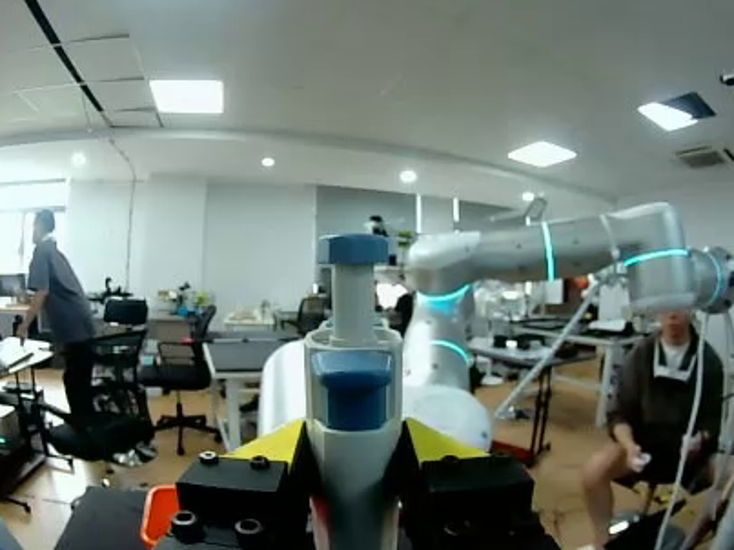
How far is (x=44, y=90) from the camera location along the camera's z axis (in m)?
1.98

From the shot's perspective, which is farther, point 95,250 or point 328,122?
point 95,250

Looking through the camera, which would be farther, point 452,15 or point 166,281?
point 166,281

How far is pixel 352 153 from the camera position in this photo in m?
4.12

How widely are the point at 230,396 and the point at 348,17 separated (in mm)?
2152

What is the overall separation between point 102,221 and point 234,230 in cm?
187.3

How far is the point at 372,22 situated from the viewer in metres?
1.93

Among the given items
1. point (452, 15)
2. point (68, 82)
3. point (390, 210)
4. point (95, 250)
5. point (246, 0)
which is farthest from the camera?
point (390, 210)

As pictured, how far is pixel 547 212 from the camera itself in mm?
5640

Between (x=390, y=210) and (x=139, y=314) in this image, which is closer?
(x=139, y=314)

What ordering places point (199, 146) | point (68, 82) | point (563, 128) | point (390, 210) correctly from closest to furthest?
point (68, 82) → point (563, 128) → point (199, 146) → point (390, 210)

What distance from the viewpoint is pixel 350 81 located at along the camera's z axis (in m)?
2.67

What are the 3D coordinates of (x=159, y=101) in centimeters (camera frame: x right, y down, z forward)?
(-166.3, -141.7, 257.5)

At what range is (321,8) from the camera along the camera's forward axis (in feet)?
5.83

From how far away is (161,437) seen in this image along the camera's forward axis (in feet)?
7.57

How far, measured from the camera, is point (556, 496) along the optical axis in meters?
1.72

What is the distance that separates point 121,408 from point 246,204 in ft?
12.71

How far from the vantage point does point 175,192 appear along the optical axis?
4612 mm

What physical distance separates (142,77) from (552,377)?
5.10m

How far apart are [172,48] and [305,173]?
9.697 feet

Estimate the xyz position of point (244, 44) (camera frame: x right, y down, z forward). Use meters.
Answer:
(-0.770, -1.489, 2.083)

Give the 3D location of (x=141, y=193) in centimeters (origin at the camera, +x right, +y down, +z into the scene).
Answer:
(-300.1, -109.3, 445.9)

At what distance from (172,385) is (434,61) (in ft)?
9.17
